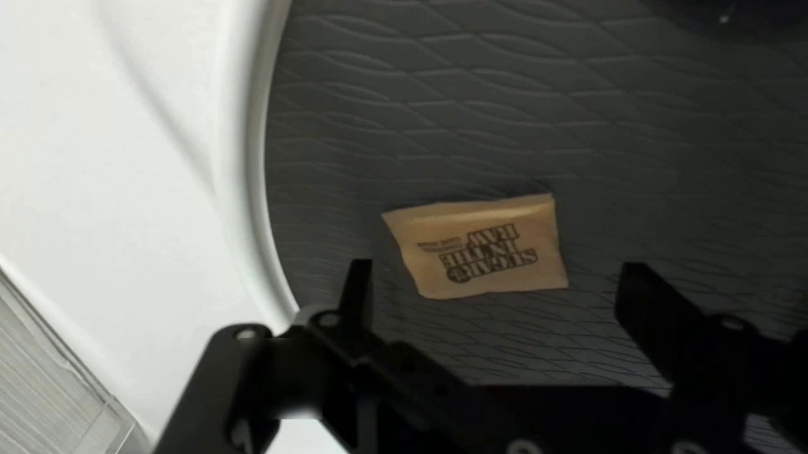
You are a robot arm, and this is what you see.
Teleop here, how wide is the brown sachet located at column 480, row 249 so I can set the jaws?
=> 62 mm
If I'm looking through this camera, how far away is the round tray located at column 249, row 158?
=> 157 mm
